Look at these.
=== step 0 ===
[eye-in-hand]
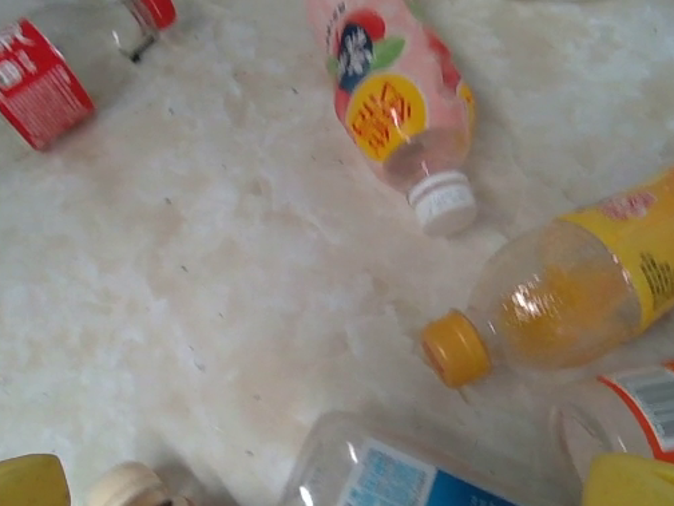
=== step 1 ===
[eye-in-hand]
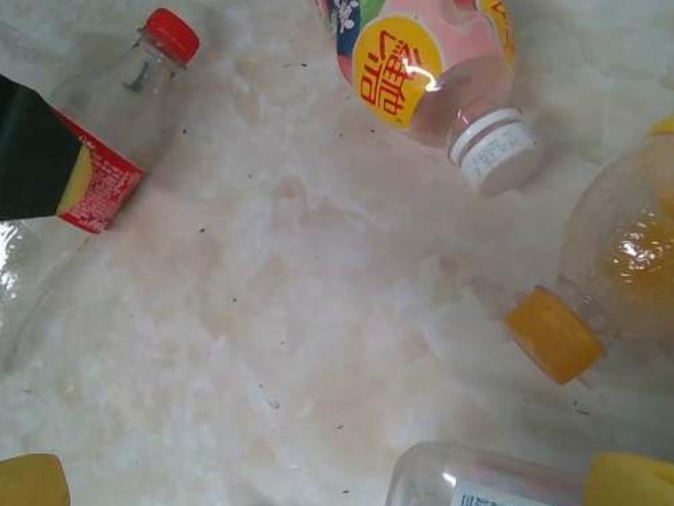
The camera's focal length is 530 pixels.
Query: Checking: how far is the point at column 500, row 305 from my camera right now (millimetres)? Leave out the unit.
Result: 222
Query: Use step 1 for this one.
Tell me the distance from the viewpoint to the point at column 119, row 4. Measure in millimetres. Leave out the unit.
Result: 386
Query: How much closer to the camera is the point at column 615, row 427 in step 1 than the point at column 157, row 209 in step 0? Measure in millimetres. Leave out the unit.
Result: 117
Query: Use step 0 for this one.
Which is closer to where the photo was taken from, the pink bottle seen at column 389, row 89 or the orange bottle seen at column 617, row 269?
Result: orange bottle
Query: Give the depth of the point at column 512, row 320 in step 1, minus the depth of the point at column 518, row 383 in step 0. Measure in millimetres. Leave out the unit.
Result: -73
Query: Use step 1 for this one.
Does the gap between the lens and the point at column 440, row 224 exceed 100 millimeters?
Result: Yes
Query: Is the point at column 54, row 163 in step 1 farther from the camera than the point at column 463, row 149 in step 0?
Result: No
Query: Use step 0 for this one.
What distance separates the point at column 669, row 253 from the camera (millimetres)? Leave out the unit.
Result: 218
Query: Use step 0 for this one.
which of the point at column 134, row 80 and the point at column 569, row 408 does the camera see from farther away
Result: point at column 134, row 80
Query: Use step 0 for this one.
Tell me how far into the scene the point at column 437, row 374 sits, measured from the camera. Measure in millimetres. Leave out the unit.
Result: 235
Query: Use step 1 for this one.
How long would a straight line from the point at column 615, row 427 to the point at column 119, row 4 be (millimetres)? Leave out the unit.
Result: 407
